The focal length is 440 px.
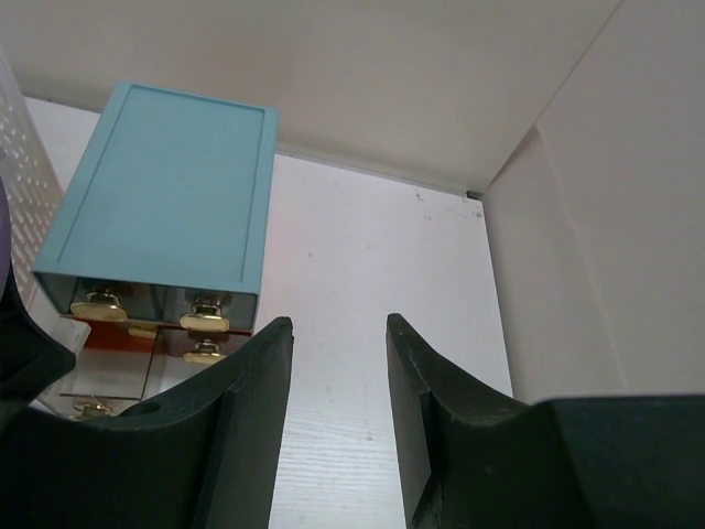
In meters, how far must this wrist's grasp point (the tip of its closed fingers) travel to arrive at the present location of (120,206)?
0.29

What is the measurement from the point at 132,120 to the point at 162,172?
0.07 m

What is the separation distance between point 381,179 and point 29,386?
0.52 m

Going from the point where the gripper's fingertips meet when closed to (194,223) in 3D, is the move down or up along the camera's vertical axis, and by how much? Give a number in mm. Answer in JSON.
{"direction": "up", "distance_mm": 56}

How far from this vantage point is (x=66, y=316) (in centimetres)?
36.2

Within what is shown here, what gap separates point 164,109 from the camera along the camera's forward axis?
426 mm

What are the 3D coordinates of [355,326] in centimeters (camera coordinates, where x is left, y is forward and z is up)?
(-0.1, 51.5, -7.0)

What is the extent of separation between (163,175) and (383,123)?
343mm

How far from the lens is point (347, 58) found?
54.4 cm

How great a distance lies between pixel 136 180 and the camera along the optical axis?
37.2 cm

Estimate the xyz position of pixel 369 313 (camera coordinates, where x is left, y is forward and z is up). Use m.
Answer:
(-0.018, 0.531, -0.056)

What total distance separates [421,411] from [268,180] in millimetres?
364

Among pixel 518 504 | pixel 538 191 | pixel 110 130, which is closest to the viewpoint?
pixel 518 504

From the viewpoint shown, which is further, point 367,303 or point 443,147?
point 443,147

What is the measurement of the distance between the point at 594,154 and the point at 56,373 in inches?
21.31

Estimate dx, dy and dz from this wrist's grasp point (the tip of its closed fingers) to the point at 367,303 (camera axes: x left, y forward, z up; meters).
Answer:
(-0.021, 0.389, -0.025)

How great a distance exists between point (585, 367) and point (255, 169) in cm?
38.2

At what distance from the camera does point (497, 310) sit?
0.58 meters

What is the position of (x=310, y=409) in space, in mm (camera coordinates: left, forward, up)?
(46, 449, -146)

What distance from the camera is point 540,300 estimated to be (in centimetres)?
52.6

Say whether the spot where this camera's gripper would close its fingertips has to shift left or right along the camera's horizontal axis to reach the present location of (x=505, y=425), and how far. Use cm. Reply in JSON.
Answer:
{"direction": "right", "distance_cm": 1.9}

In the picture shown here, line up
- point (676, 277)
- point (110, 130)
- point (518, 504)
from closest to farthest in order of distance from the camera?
point (518, 504) < point (676, 277) < point (110, 130)

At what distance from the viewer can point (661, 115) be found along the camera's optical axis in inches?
15.90

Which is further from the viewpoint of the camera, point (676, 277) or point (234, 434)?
point (676, 277)

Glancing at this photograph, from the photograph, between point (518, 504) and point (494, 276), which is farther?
point (494, 276)

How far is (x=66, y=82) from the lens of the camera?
57.9 cm

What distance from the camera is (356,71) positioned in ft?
1.83
